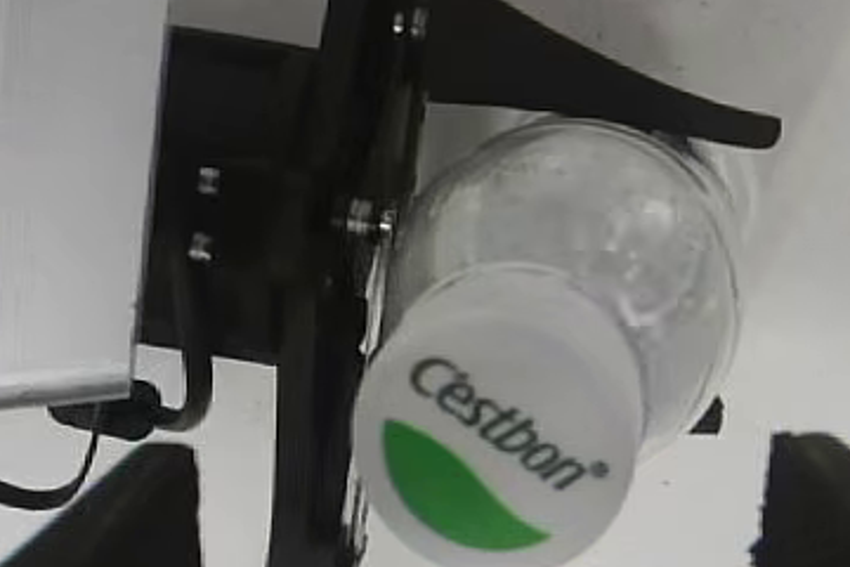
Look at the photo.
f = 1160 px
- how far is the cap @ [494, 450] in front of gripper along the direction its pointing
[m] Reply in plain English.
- Moving straight along its axis, the tool tip reaches the level of the cap @ [494, 450] after 0.006 metres.
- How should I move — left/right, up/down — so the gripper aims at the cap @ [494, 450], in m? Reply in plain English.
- Lining up the fingers on the cap @ [494, 450] means moving them 0.001 metres to the right and 0.005 metres up.
